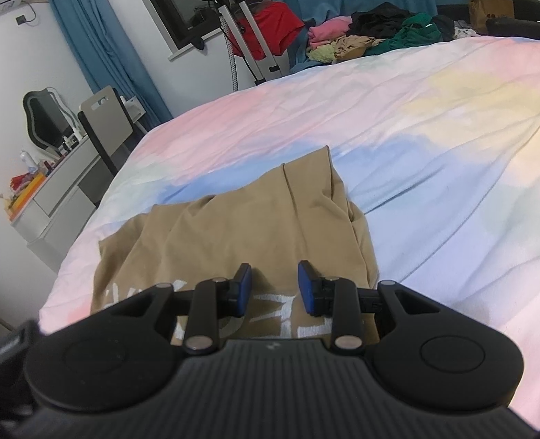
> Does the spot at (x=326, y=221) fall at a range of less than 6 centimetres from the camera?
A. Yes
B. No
B
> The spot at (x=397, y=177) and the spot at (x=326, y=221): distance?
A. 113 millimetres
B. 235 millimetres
A
